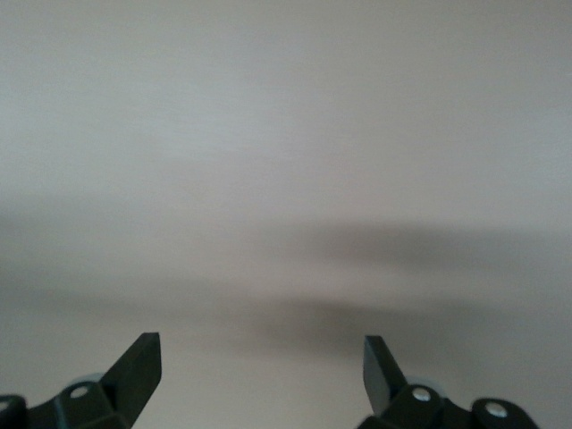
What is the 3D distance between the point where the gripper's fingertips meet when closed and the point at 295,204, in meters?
0.131

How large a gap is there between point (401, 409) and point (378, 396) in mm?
28

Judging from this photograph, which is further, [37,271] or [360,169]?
[37,271]

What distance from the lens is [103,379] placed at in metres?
0.114

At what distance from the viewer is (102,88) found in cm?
28.1

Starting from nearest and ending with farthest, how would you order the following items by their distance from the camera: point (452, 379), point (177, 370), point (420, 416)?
point (420, 416)
point (452, 379)
point (177, 370)

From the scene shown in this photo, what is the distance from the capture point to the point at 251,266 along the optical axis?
28.4 cm

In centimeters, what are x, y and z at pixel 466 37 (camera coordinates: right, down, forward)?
(12.8, -12.9, 24.6)

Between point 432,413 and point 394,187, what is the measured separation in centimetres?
19.0

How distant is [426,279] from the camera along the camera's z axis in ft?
0.883

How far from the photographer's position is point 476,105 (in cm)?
25.1

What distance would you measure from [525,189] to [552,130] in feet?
0.149

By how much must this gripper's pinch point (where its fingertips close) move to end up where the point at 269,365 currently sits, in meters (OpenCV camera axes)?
(-0.005, 0.067, 0.128)

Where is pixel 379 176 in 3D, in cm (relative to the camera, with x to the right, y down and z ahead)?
(7.0, -3.0, 26.5)

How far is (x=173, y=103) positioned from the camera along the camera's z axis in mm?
276

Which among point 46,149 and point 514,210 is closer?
point 514,210

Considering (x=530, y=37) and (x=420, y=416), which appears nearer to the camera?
(x=420, y=416)

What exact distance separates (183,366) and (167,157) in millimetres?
181

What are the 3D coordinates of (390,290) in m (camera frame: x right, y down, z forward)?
(0.081, 0.059, 0.273)

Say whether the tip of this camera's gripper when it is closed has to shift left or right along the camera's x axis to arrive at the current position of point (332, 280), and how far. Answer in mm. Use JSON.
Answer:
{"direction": "right", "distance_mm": 46}

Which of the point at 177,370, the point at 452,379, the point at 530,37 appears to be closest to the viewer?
the point at 530,37

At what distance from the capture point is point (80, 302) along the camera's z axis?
306mm

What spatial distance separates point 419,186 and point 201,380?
0.245 metres

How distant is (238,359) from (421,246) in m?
0.179

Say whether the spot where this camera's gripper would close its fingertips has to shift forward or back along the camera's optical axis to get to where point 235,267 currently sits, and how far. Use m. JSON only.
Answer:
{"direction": "forward", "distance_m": 0.122}

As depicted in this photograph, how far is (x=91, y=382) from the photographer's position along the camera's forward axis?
0.111m

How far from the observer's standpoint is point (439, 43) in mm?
249
